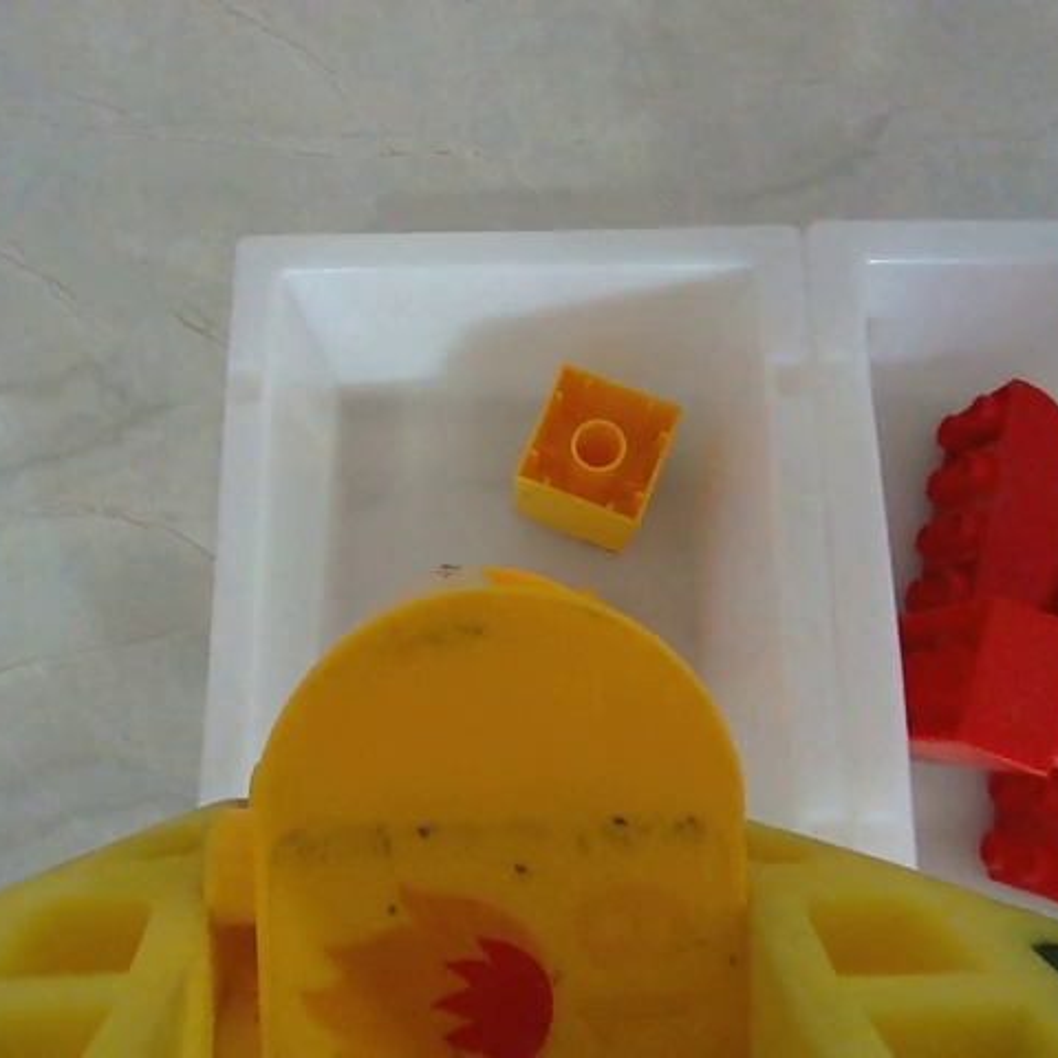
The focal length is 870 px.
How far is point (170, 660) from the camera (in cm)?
24.4
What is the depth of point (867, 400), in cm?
16.8
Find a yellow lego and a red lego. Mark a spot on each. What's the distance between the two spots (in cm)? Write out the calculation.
Yellow lego: at (594, 461), depth ≈ 21.7 cm
Red lego: at (1003, 479), depth ≈ 21.3 cm
Difference in the image plane ≈ 10.1 cm
Depth difference = 21.7 - 21.3 = 0.4 cm
Straight-line distance = √(difference in the image plane² + depth difference²) = √(10.1² + 0.4²) = 10.1 cm
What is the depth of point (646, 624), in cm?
23.8
